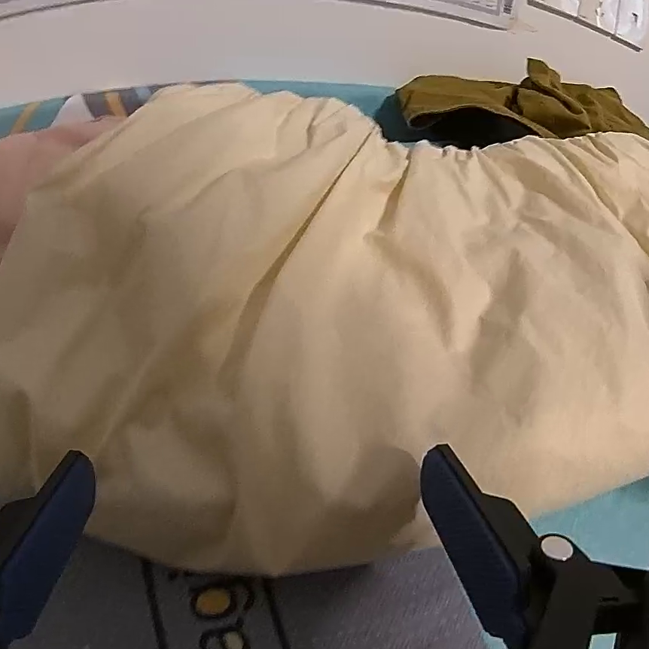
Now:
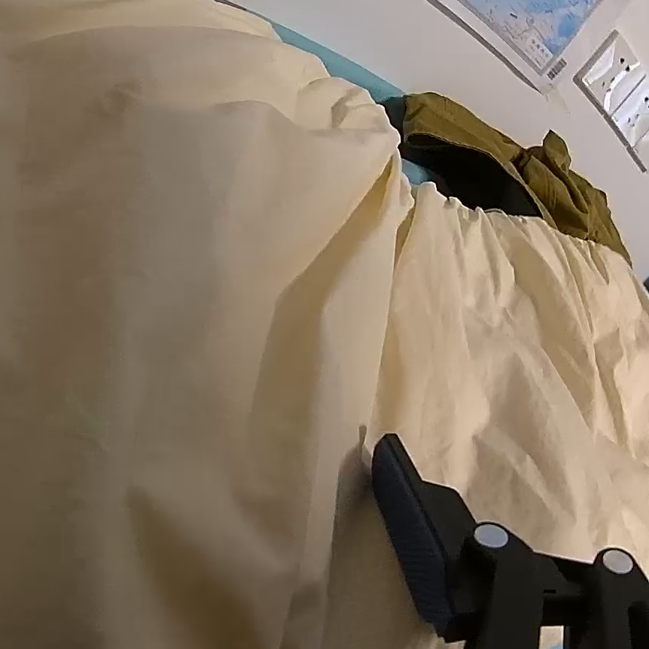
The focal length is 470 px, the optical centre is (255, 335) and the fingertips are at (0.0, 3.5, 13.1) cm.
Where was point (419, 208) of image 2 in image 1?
[412, 165]
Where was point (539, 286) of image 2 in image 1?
[546, 187]
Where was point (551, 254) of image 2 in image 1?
[547, 158]
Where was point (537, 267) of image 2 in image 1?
[538, 173]
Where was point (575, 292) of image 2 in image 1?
[581, 180]
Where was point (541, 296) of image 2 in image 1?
[553, 193]
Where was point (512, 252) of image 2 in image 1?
[514, 169]
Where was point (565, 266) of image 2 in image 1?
[565, 163]
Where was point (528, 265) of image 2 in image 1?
[530, 174]
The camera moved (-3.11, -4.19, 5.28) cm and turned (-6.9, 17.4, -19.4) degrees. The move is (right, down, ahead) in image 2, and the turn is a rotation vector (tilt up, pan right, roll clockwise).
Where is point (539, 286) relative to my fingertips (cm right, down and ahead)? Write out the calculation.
Same point in image 1: (546, 187)
Lens distortion: too large to triangulate
Depth by eye ~ 20.7 cm
Right of the camera ~ 14.4 cm
Down from the camera ~ -2.5 cm
From the fingertips = (right, down, depth) - fingertips = (14.4, -2.5, 20.7) - (0.0, 3.5, 13.1) = (14.4, -6.0, 7.6) cm
Is that point where the fingertips would close? no
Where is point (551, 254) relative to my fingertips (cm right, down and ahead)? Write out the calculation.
Same point in image 1: (547, 158)
Lens distortion: too large to triangulate
Depth by eye ~ 22.1 cm
Right of the camera ~ 16.4 cm
Down from the camera ~ -4.6 cm
From the fingertips = (right, down, depth) - fingertips = (16.4, -4.6, 22.1) - (0.0, 3.5, 13.1) = (16.4, -8.1, 9.0) cm
Is that point where the fingertips would close? no
